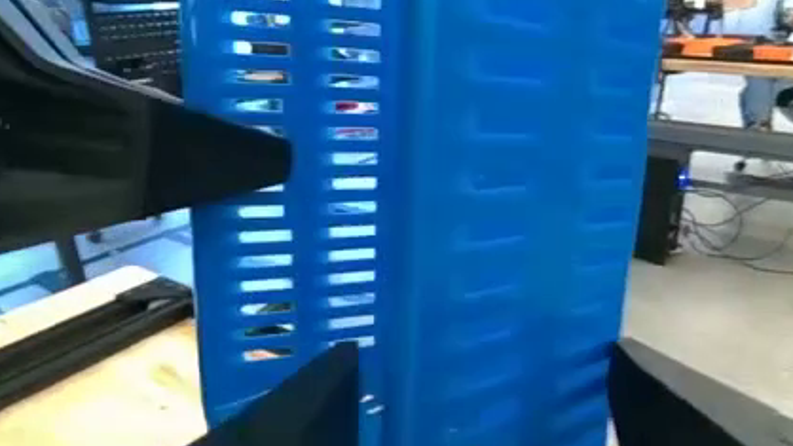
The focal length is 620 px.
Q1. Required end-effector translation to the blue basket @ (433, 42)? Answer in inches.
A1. 0.4 inches left, 2.1 inches up, 0.1 inches back

